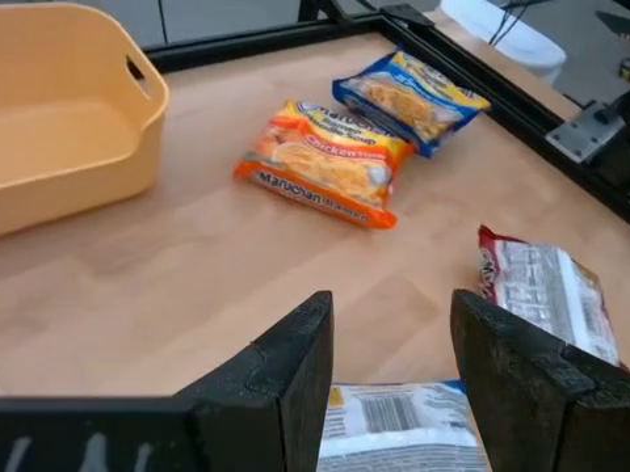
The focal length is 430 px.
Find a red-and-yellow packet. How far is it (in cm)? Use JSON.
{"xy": [322, 157], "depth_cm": 35.5}
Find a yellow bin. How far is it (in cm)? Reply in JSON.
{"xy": [45, 116], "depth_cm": 33.8}
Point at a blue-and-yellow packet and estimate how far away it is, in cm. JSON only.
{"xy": [400, 93], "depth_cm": 41.9}
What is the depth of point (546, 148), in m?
0.50
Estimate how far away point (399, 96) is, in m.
0.42
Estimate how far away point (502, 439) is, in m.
0.08
